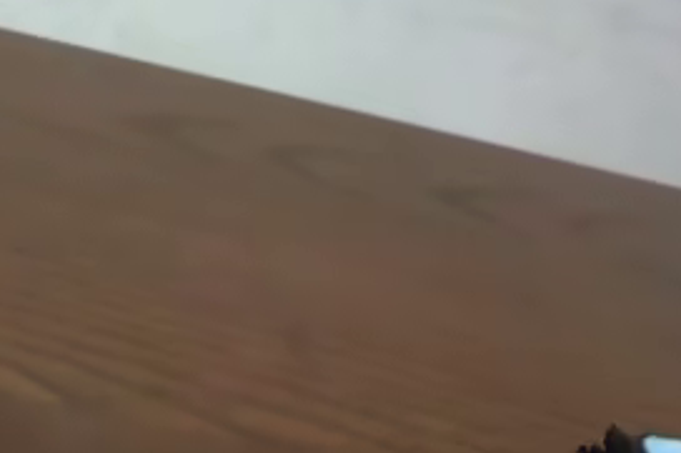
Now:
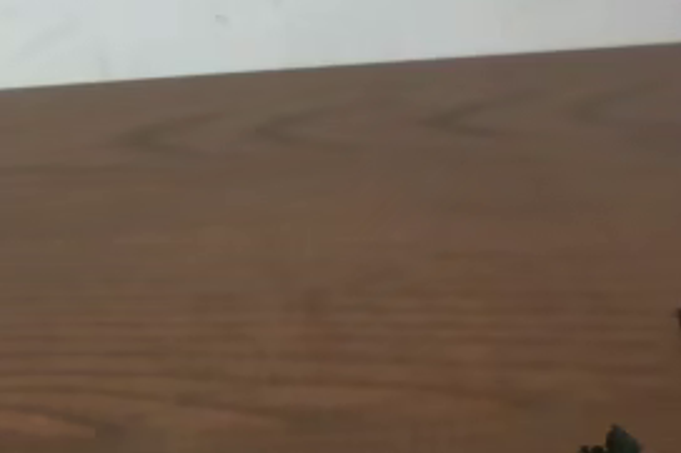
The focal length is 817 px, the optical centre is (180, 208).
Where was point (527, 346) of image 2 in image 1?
[486, 433]
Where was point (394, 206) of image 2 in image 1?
[387, 263]
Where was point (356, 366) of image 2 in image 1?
[325, 407]
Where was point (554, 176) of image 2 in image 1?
[539, 279]
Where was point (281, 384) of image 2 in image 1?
[251, 404]
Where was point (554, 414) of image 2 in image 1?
out of view
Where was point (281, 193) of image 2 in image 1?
[283, 220]
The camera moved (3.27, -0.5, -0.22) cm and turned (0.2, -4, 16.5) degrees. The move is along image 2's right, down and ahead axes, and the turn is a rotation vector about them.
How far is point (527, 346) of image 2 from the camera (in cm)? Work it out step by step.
In image 1: (486, 433)
Lens distortion: small
Without the rotation = (486, 433) rotated by (-0.2, 4, -16.5) degrees = (607, 336)
Parallax in x = 607 - 527 = 80 px
Pixels from centre = 607 - 180 = 427 px
Depth = (focal length × move right - pixels from centre × move ahead) / parallax = (817 × 3.27 - 427 × (-0.22)) / 80 = (2671.59 - (-93.94)) / 80 = 2765.53 / 80 = 34.6 cm
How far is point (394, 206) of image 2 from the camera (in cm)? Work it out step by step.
In image 1: (387, 263)
Lens distortion: small
Without the rotation = (387, 263) rotated by (-0.2, 4, -16.5) degrees = (456, 196)
Parallax in x = 456 - 394 = 62 px
Pixels from centre = 456 - 180 = 276 px
Depth = (focal length × move right - pixels from centre × move ahead) / parallax = (817 × 3.27 - 276 × (-0.22)) / 62 = (2671.59 - (-60.72)) / 62 = 2732.31 / 62 = 44.1 cm
